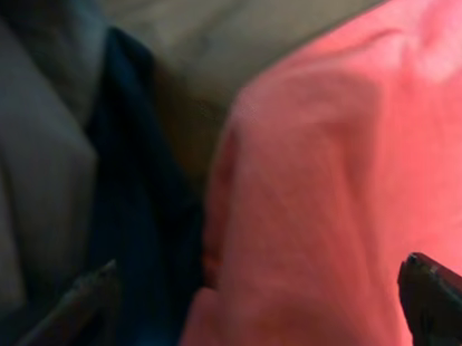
To find the black garment at <145, 229> in a copy of this photo rotated 180 degrees, should you look on the left or right?
right
Suppose the image is cut down the middle and the two halves trade places. Would the part of the black garment at <145, 229> then sit in the right-hand half?
yes
